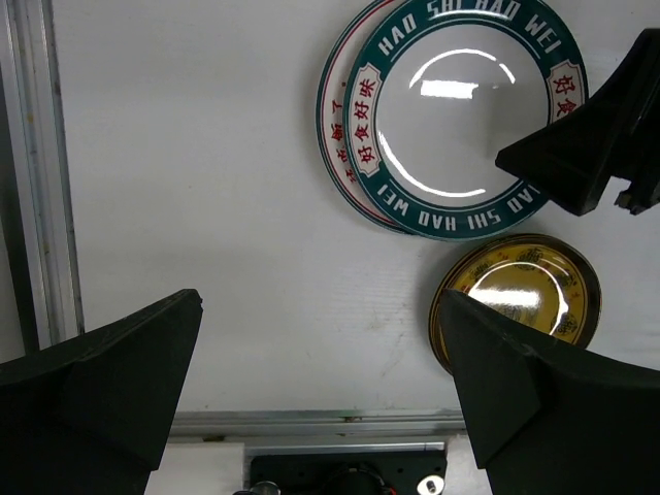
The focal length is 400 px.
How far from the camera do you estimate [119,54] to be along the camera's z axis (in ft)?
0.915

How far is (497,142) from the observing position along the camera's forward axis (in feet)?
1.029

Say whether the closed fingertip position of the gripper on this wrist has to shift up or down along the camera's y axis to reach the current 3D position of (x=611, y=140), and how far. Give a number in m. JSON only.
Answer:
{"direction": "up", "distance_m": 0.078}

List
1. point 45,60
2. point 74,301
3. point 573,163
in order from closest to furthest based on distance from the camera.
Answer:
point 573,163 → point 45,60 → point 74,301

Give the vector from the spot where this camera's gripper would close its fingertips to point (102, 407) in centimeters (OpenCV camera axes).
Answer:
(-4.5, 1.8, -6.1)

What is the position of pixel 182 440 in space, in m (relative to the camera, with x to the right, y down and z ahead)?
(-0.142, 0.176, 0.376)

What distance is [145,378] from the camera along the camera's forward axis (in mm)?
108

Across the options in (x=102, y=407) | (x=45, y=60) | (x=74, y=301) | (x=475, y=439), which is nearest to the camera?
(x=102, y=407)

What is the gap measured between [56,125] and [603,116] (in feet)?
1.185

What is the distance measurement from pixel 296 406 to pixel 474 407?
11.46 inches

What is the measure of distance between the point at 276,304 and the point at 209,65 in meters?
0.192

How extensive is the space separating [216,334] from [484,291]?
236 mm

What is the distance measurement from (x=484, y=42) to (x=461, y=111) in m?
0.049

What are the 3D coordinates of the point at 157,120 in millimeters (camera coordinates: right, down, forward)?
(-129, -97, 294)

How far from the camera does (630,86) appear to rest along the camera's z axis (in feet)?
0.707

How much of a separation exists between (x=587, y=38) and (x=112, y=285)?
426mm

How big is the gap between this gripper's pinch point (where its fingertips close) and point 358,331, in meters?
0.222

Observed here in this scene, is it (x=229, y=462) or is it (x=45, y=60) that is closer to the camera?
(x=45, y=60)

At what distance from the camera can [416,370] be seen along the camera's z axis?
0.382 meters

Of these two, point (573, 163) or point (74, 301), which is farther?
point (74, 301)

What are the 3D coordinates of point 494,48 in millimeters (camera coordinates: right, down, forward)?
(118, -149, 292)

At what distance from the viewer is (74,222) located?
1.008 feet

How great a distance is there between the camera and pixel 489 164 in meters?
0.317

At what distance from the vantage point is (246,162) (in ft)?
1.016

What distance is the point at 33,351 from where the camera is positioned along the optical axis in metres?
0.342

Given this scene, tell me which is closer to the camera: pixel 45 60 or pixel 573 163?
pixel 573 163

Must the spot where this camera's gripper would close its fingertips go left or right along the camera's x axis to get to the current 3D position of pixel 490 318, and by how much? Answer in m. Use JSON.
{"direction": "right", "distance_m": 0.048}
